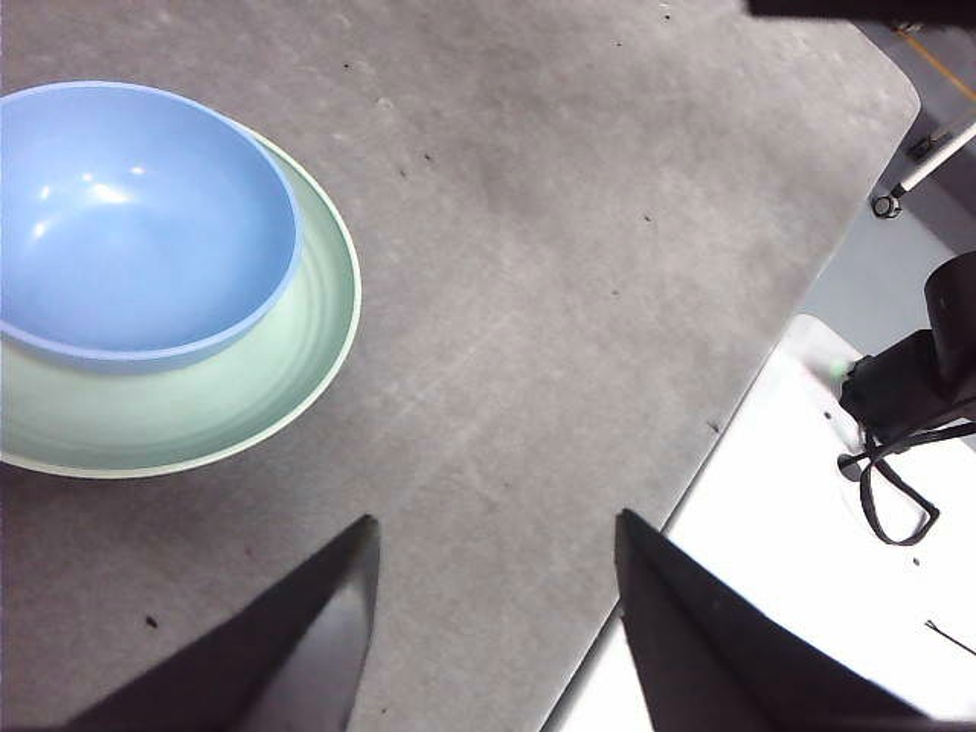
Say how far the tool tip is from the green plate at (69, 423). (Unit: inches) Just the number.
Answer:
8.7
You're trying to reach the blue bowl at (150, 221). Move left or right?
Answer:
left
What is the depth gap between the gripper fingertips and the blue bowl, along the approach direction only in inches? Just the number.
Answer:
8.5
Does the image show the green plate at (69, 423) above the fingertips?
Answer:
yes
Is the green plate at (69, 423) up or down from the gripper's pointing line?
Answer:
down
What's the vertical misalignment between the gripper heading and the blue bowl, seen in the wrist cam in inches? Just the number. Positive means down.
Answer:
-0.9
